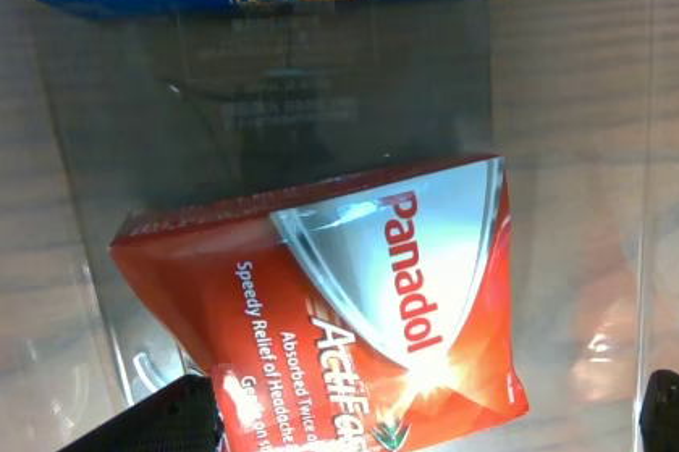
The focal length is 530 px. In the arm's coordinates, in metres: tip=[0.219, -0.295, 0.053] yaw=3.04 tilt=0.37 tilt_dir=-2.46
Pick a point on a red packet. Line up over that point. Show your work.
Red packet: at (324, 286)
Where the gripper would land: (382, 346)
Error right in the image ~ -0.013 m
Error up in the image ~ 0.015 m
Image right, in the arm's axes = (cos(yaw), sin(yaw)) = (cos(3.04), sin(3.04)) = (-0.995, 0.101)
Image up, in the arm's axes = (-sin(yaw), cos(yaw)) = (-0.101, -0.995)
Move = error right * image right + error up * image up = -0.013 * (-0.995, 0.101) + 0.015 * (-0.101, -0.995) = (0.011, -0.016) m
Goal = tip + move = (0.219, -0.295) + (0.011, -0.016) = (0.230, -0.311) m
Length of the move = sqrt(0.011**2 + (-0.016)**2) = 0.019 m
Already lined up (within 0.02 m)? 0.019 < 0.02, so yes
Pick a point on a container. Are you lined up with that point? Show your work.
Container: at (658, 68)
Where the gripper would land: (382, 346)
Error right in the image ~ 0.098 m
Error up in the image ~ 0.066 m
Image right, in the arm's axes = (cos(yaw), sin(yaw)) = (cos(3.04), sin(3.04)) = (-0.995, 0.101)
Image up, in the arm's axes = (-sin(yaw), cos(yaw)) = (-0.101, -0.995)
Move = error right * image right + error up * image up = 0.098 * (-0.995, 0.101) + 0.066 * (-0.101, -0.995) = (-0.104, -0.056) m
Goal = tip + move = (0.219, -0.295) + (-0.104, -0.056) = (0.115, -0.351) m
Length of the move = sqrt((-0.104)**2 + (-0.056)**2) = 0.118 m
Lined up (within 0.02 m)? 0.118 >= 0.02, so no
